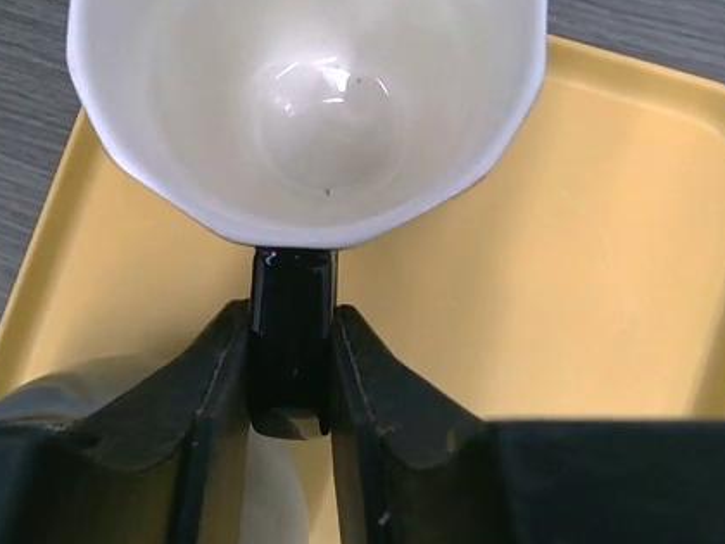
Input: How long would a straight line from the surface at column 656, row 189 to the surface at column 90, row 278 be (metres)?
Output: Approximately 0.186 m.
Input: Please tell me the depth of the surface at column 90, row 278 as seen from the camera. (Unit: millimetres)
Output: 224 mm, roughly.
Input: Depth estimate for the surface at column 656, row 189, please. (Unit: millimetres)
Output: 219 mm, roughly.
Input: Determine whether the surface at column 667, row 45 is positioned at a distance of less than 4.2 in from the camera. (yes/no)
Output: No
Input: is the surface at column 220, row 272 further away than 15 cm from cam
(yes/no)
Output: Yes
